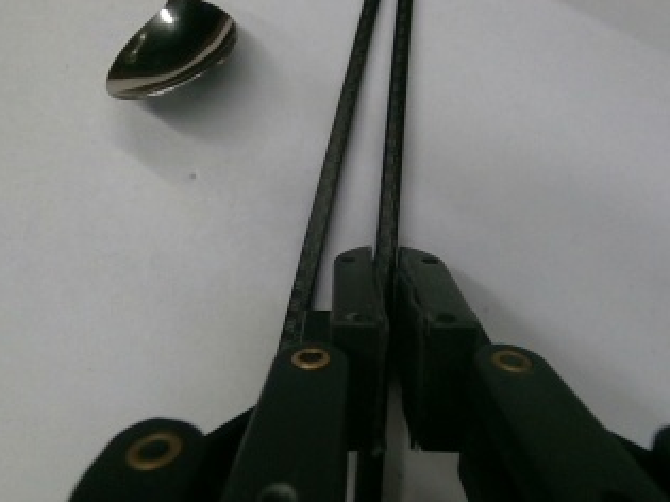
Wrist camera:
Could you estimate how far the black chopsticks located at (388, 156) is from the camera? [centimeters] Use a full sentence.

The camera depth at the black chopsticks located at (388, 156) is 12.3 cm.

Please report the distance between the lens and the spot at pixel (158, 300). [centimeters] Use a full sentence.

From the look of it, the spot at pixel (158, 300) is 11.2 cm from the camera.

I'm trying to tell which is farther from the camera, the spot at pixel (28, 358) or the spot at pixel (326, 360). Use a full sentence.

Of the spot at pixel (28, 358) and the spot at pixel (326, 360), the camera is farther from the spot at pixel (28, 358).

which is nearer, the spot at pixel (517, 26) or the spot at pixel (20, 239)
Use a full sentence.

Looking at the spot at pixel (517, 26) and the spot at pixel (20, 239), the camera sits closer to the spot at pixel (20, 239).

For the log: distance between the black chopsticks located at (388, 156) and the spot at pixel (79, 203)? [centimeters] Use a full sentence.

Measured point to point, the black chopsticks located at (388, 156) and the spot at pixel (79, 203) are 8.2 cm apart.

